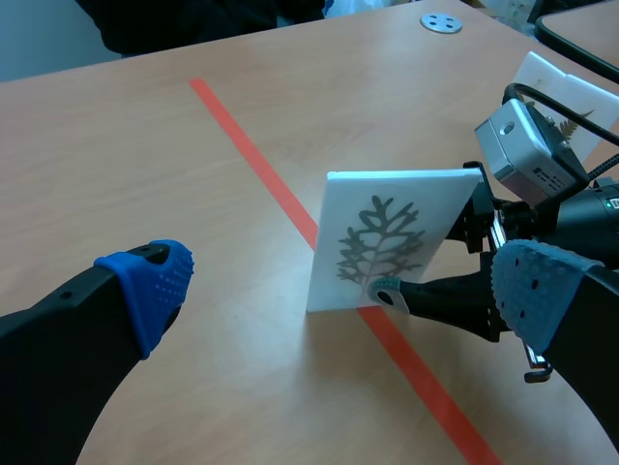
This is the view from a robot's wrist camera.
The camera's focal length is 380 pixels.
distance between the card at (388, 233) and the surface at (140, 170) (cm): 27.6
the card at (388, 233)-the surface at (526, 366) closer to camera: card at (388, 233)
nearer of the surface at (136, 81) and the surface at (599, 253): surface at (599, 253)
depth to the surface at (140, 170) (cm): 38.5
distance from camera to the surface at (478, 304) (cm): 21.8
